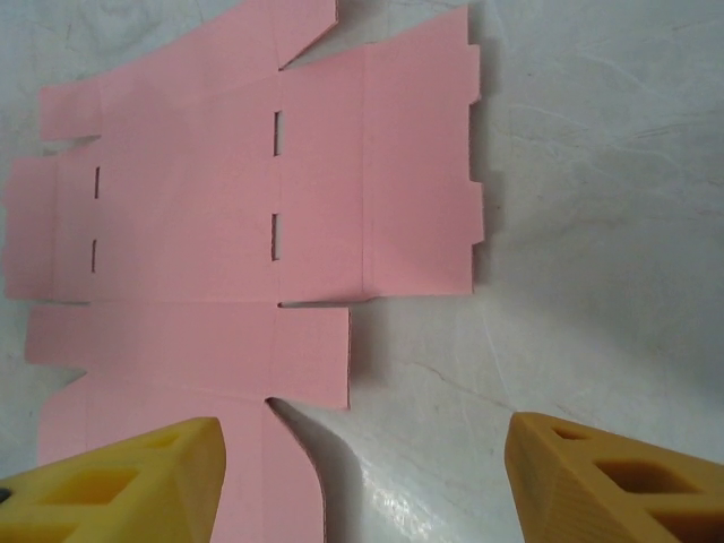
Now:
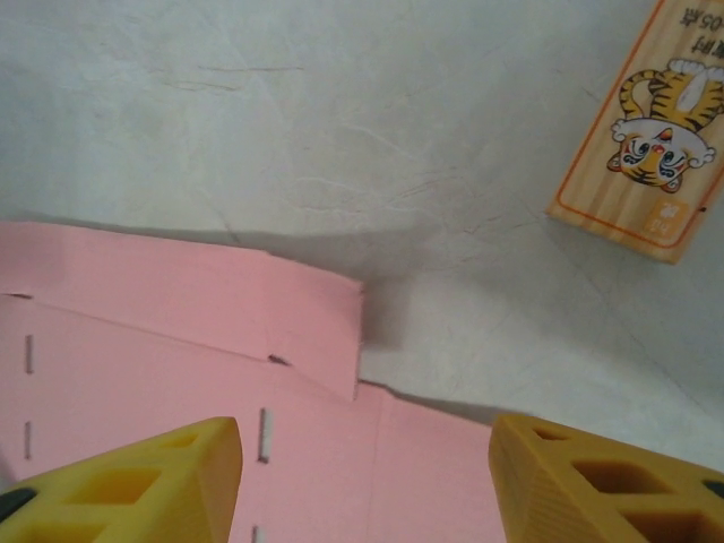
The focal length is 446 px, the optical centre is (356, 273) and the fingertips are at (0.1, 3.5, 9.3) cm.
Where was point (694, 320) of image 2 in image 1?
out of view
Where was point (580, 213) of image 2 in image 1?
out of view
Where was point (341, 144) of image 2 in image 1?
[573, 74]
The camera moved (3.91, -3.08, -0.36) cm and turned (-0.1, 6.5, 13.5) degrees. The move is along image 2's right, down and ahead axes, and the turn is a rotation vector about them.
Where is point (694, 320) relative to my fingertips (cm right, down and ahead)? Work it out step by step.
In image 1: out of view, so can't triangulate
Estimated depth ≈ 10.4 cm
Right of the camera = (x - centre x) * depth / focal length = (694 - 356) * 10.4 / 446 = 7.9 cm
Down from the camera = (y - centre y) * depth / focal length = (320 - 273) * 10.4 / 446 = 1.1 cm
From the fingertips = (right, down, depth) - fingertips = (7.9, 1.1, 10.4) - (0.1, 3.5, 9.3) = (7.8, -2.4, 1.1) cm
Between the fingers? no
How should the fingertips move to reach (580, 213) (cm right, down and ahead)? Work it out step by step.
In image 1: out of view, so can't triangulate
Estimated depth ≈ 10.0 cm
Right of the camera = (x - centre x) * depth / focal length = (580 - 356) * 10.0 / 446 = 5.0 cm
Down from the camera = (y - centre y) * depth / focal length = (213 - 273) * 10.0 / 446 = -1.3 cm
From the fingertips = (right, down, depth) - fingertips = (5.0, -1.3, 10.0) - (0.1, 3.5, 9.3) = (4.9, -4.8, 0.7) cm
Between the fingers? no
